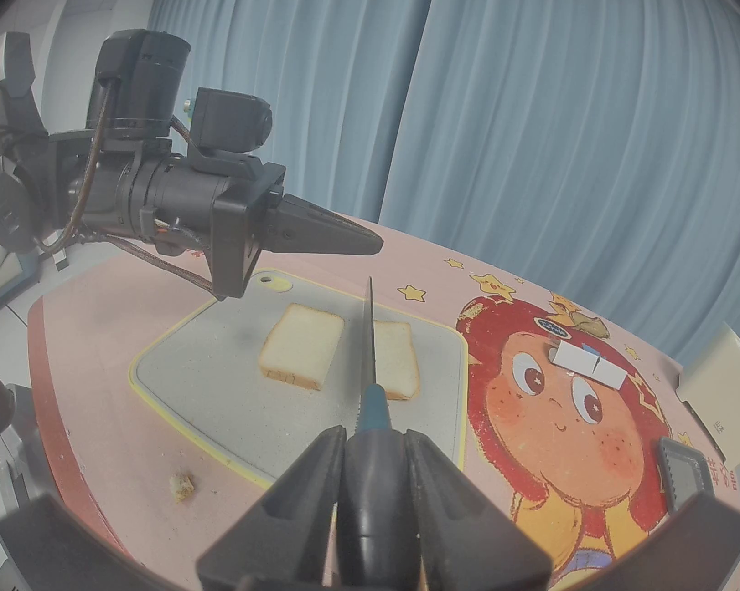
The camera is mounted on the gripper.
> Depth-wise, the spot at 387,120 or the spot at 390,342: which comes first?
spot at 390,342
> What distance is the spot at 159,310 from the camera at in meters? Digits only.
0.195
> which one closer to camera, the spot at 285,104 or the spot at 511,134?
spot at 511,134
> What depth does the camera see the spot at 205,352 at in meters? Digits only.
0.167
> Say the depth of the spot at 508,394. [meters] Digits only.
0.185
